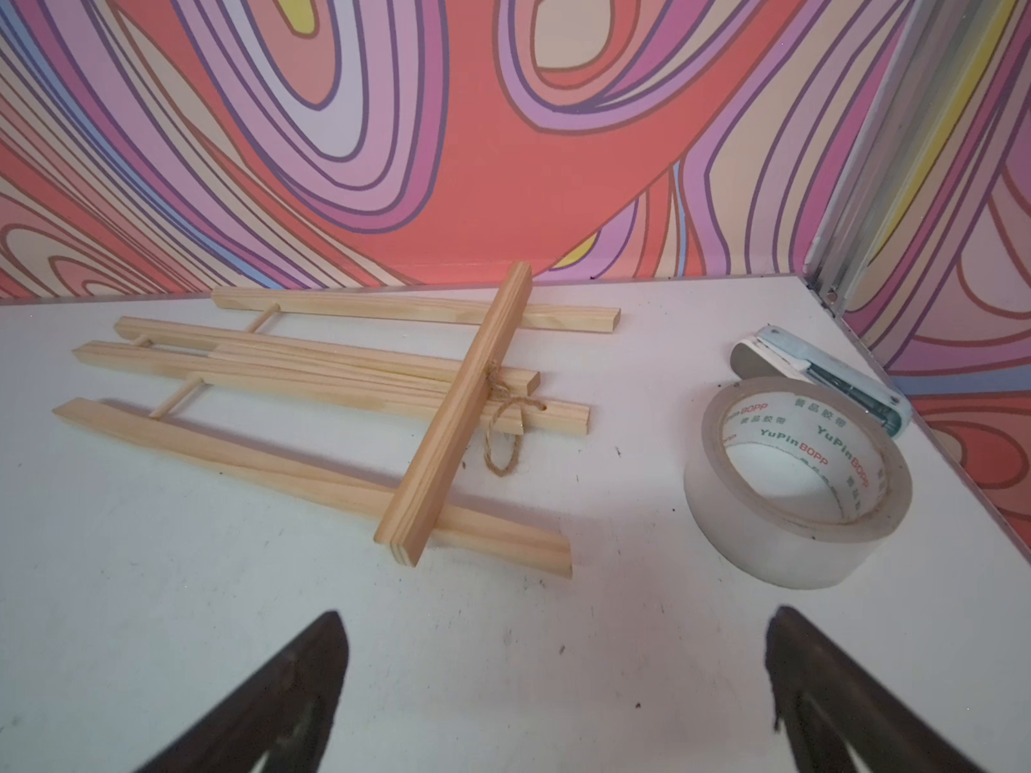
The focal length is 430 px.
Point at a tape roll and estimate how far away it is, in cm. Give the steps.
Location: (798, 484)
Edges: (718, 549), (859, 408)
Size in the image = √((859 - 718)² + (549 - 408)²) = 199 px
Physical size ≈ 10.9 cm
Depth = focal length × physical size / size in the image = 430 × 10.9 / 199 = 23.6 cm
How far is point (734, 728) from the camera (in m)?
0.18
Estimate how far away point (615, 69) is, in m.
0.34
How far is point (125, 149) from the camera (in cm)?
35.7
